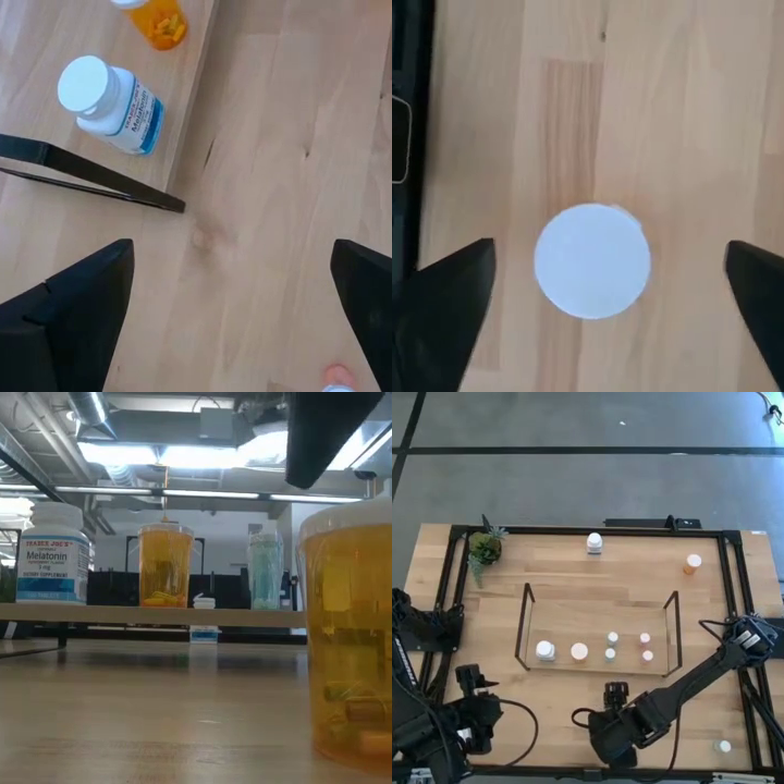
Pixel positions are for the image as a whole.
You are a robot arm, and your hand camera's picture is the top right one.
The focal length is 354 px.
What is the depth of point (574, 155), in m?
0.20
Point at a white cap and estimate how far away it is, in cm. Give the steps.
Position in the image: (594, 261)
Endpoints: (534, 261), (650, 261)
Size in the image = 650 − 534 = 116 px
Actual size ≈ 4.5 cm
Distance = focal length × actual size ÷ size in the image = 354 × 4.5 ÷ 116 = 13.7 cm
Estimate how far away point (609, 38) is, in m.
0.20
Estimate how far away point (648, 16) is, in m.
0.20
